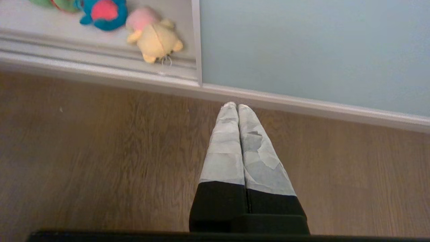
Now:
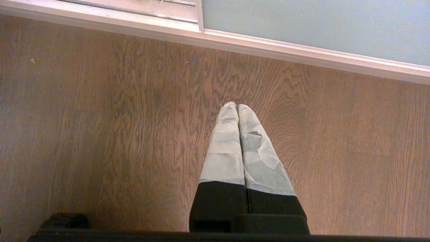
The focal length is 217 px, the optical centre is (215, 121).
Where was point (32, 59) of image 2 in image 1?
[60, 109]
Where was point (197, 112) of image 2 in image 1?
[196, 151]
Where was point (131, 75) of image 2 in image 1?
[141, 120]
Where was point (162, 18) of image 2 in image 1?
[170, 76]
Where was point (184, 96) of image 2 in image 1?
[185, 138]
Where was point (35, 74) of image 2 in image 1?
[60, 120]
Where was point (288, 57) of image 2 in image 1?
[270, 106]
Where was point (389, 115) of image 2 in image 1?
[361, 152]
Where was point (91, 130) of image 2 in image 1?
[101, 167]
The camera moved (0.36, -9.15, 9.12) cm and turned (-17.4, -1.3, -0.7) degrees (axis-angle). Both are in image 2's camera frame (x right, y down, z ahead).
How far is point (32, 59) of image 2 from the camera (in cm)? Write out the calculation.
Match in image 1: (60, 109)
Lens distortion: small
With the camera's turn undone = (60, 109) rotated by (17.4, 1.3, 0.7) degrees = (58, 38)
Parallax in x = 58 − 32 = 26 px
Pixels from centre = 58 − 215 = -157 px
Depth = (focal length × move right − pixels from centre × move ahead) ÷ parallax = (217 × 0.36 − (-157) × 9.12) ÷ 26 = (78.12 − (-1431.84)) ÷ 26 = 1509.96 ÷ 26 = 58.1 cm
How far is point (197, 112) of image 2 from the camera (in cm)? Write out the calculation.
Match in image 1: (196, 151)
Lens distortion: small
With the camera's turn undone = (196, 151) rotated by (17.4, 1.3, 0.7) degrees = (201, 84)
Parallax in y = 84 − 112 = -28 px
Pixels from centre = 84 − 121 = -37 px
Depth = (focal length × move down − pixels from centre × move ahead) ÷ parallax = (217 × (-9.15) − (-37) × 9.12) ÷ (-28) = (-1985.55 − (-337.44)) ÷ (-28) = -1648.11 ÷ (-28) = 58.9 cm
